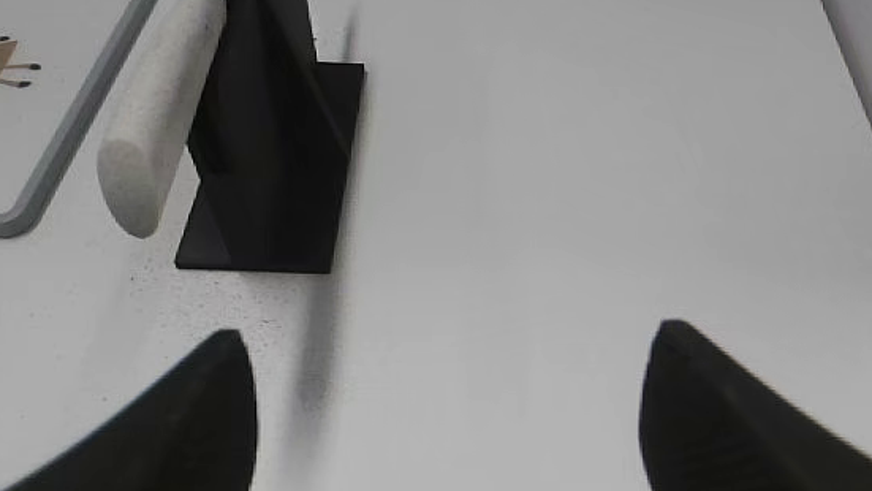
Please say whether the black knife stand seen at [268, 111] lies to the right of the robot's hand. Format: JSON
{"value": false}
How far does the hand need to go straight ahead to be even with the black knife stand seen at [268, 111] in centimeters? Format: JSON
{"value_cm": 26.3}
